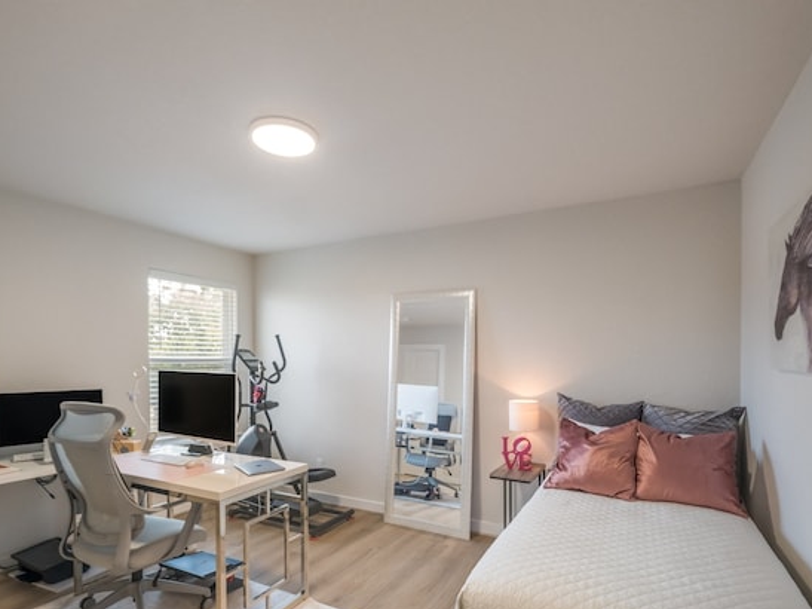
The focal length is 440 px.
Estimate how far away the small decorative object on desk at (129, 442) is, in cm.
307.2
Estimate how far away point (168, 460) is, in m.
2.71
